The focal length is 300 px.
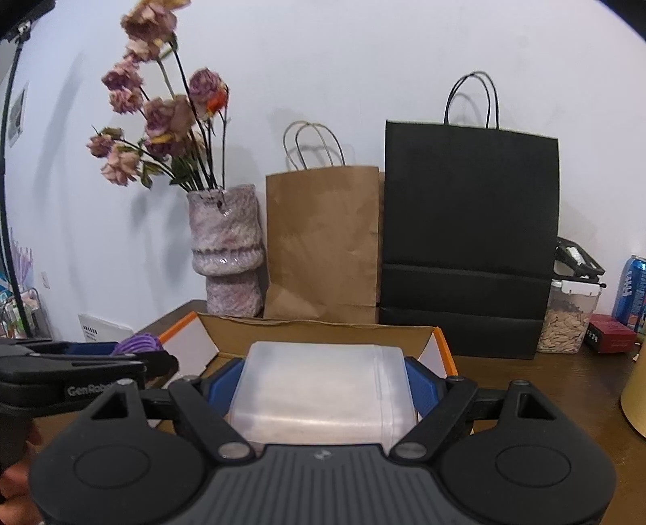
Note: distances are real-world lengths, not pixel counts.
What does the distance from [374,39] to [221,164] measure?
0.386 metres

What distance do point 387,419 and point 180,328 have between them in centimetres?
33.7

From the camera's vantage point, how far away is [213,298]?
1.719 ft

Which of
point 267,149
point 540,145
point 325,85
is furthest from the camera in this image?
point 267,149

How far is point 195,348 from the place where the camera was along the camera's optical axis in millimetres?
376

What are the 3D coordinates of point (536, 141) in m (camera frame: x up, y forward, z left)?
(0.201, 0.287, -0.283)

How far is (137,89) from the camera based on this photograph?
37.7cm

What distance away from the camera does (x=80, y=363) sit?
0.360ft

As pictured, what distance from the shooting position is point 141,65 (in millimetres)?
512

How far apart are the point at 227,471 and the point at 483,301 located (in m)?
0.410

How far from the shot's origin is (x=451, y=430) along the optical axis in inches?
2.51

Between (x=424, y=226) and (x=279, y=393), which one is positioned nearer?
(x=279, y=393)

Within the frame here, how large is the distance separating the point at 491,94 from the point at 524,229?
0.251 m

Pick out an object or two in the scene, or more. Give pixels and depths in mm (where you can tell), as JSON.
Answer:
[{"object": "purple cap", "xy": [137, 343], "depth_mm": 196}, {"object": "frosted translucent plastic container", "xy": [323, 387], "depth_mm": 112}, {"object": "blue can", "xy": [632, 291]}, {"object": "seed jar", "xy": [565, 318], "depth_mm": 353}, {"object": "red box", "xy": [609, 332]}]

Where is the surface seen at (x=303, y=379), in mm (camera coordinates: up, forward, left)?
(-34, 115, 8)

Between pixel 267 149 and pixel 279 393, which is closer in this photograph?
pixel 279 393

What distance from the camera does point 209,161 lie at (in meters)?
0.413

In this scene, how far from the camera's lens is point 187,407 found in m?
0.071
